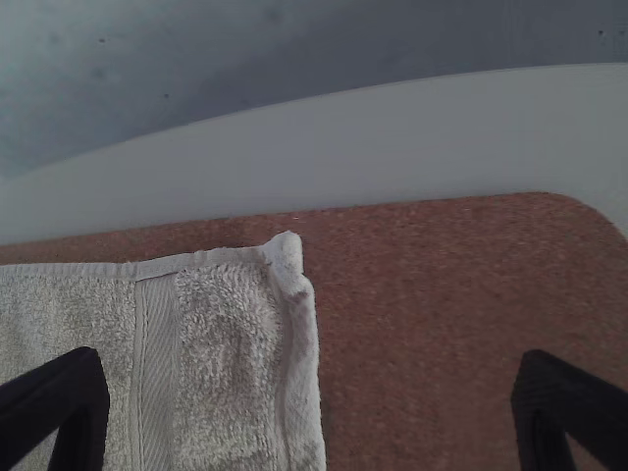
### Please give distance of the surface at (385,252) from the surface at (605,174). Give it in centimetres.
Approx. 10 cm.

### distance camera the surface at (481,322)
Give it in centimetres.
Approx. 20 cm.

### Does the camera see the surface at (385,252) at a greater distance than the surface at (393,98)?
No.

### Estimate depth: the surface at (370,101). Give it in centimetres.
Approx. 26 cm.

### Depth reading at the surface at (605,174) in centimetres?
Approx. 20 cm.

